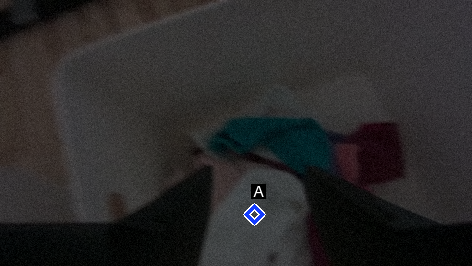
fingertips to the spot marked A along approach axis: 0.09 m.
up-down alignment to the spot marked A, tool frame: Down by 0.09 m.
